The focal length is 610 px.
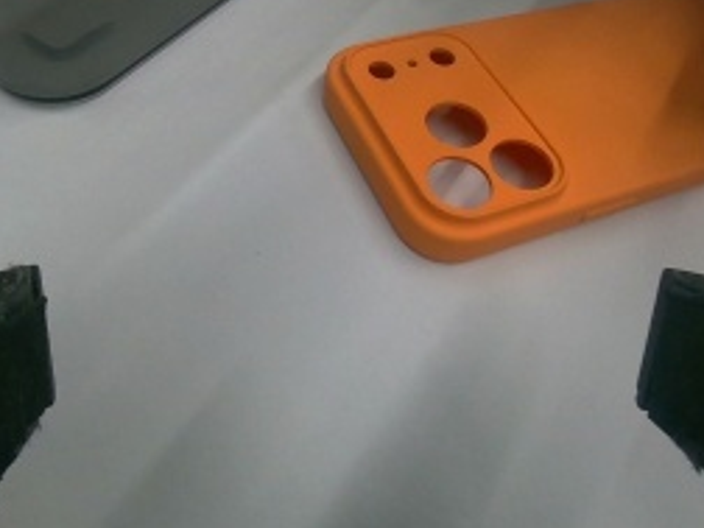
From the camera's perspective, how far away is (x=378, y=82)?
0.581 feet

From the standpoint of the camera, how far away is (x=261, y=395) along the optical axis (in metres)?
0.137

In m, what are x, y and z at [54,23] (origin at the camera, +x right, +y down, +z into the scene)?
(-0.096, -0.078, 0.185)

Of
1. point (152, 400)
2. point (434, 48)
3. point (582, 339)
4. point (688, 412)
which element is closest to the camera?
point (688, 412)

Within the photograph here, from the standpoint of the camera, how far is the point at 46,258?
0.473ft

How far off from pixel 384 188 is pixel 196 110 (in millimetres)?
63

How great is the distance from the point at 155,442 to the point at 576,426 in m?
0.096

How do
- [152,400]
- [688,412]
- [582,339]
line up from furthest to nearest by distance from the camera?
[582,339] → [152,400] → [688,412]

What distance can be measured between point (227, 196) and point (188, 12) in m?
0.078

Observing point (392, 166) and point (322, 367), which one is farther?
point (392, 166)

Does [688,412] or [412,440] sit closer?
[688,412]

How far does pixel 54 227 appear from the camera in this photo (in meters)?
0.149

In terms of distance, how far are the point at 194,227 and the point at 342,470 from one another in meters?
0.071

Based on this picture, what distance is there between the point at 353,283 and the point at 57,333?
0.073m

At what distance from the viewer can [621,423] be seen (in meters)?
0.150

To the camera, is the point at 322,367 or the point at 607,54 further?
the point at 607,54

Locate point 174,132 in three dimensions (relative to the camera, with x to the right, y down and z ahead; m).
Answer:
(-0.052, -0.038, 0.172)

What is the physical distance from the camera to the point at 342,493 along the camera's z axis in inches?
5.09

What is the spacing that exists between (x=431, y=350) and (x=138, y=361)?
0.229 ft

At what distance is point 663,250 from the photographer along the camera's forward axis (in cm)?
18.0

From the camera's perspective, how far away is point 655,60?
0.675 feet

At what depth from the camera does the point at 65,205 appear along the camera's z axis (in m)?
0.153

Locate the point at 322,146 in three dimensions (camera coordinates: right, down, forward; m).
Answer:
(-0.009, -0.035, 0.179)
